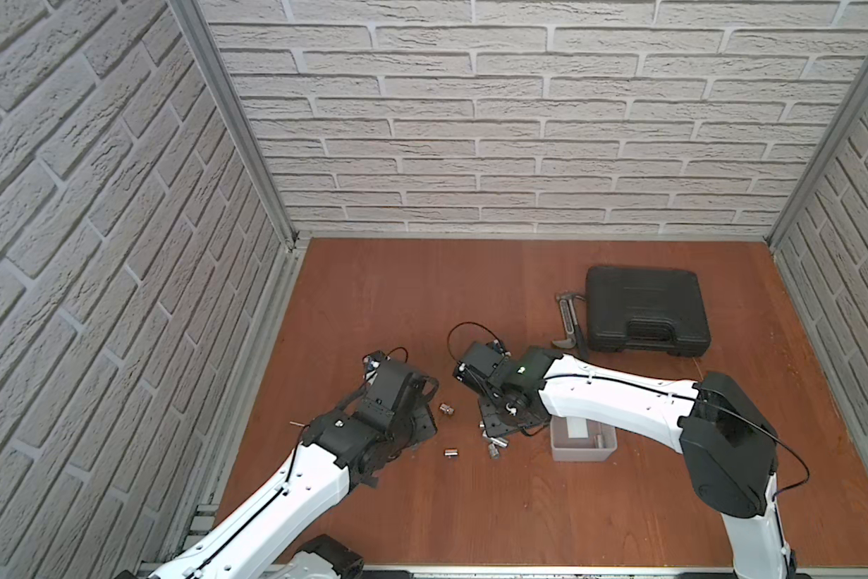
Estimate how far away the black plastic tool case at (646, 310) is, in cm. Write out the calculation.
Actual size ≈ 24.1 cm
Edges: (586, 306), (707, 315)
Size in the image = √((707 - 586)² + (315 - 306)²) = 121 px
Focal length ≈ 510 px
Distance from the camera = focal length × actual size / size in the image = 510 × 24.1 / 121 = 101.6 cm
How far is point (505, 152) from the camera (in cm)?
109.1
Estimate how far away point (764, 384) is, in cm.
99.5
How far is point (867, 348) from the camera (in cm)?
95.3
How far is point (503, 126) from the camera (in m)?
1.046
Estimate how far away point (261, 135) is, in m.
1.057
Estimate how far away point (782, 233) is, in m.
1.221
